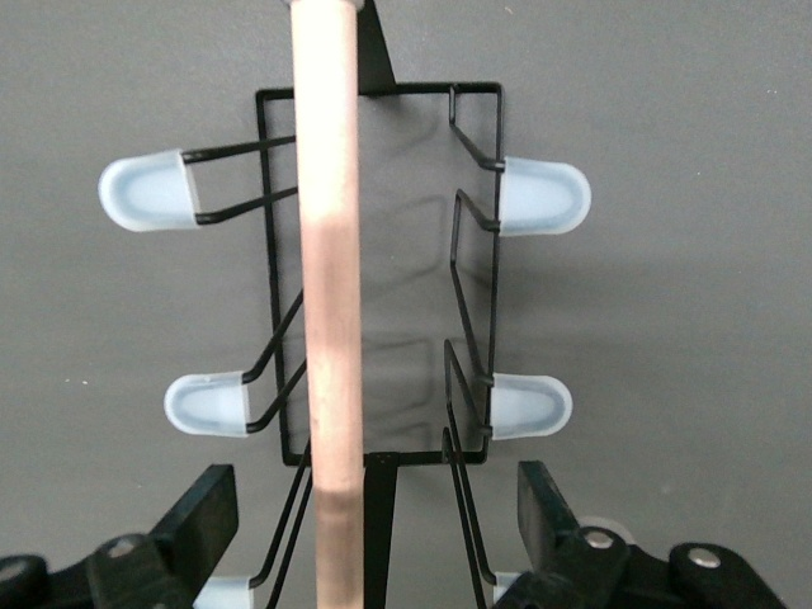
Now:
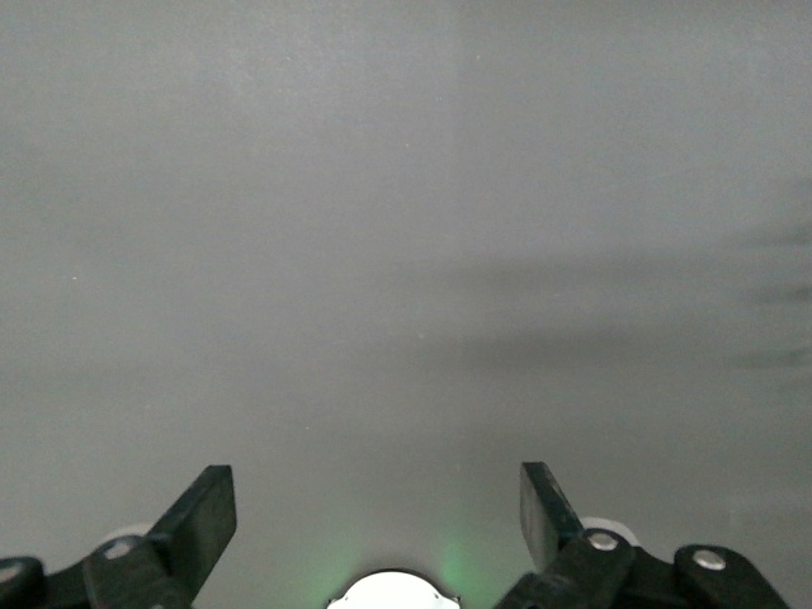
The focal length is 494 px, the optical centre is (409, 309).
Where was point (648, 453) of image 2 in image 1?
out of view
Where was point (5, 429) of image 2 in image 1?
out of view
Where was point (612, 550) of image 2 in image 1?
on the gripper
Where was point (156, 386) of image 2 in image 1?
hidden
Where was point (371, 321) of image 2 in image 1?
[585, 468]
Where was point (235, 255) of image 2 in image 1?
[366, 355]
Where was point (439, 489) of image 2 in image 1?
out of view
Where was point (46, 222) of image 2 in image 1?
[37, 289]
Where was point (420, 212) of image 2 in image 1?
[702, 292]
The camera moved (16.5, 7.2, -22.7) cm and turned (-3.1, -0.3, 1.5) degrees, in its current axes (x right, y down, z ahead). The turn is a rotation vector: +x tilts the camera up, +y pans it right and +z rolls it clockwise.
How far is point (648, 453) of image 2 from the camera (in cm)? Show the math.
Match in image 1: out of view, so can't triangulate
Depth: about 61.1 cm
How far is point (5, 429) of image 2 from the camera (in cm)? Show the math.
Match in image 1: out of view, so can't triangulate
Depth: about 60.5 cm
